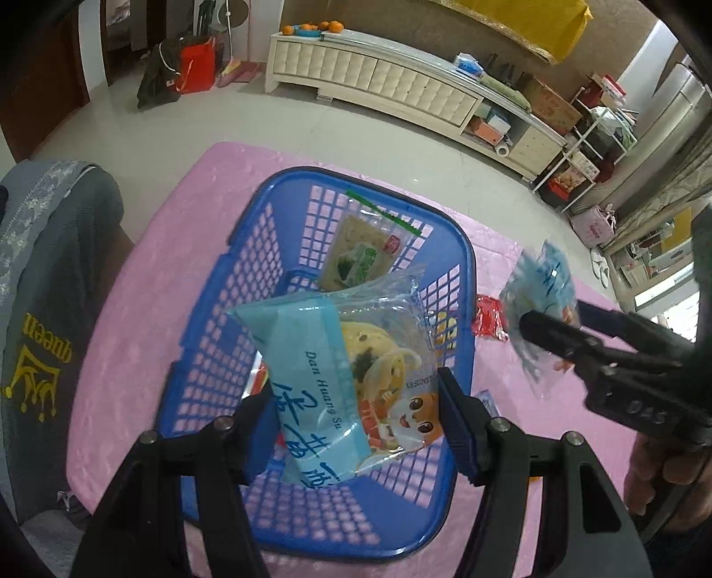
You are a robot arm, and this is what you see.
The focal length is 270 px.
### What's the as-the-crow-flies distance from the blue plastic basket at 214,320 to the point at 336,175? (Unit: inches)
5.7

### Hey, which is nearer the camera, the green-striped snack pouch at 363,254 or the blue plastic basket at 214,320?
blue plastic basket

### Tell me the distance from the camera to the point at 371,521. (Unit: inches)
5.7

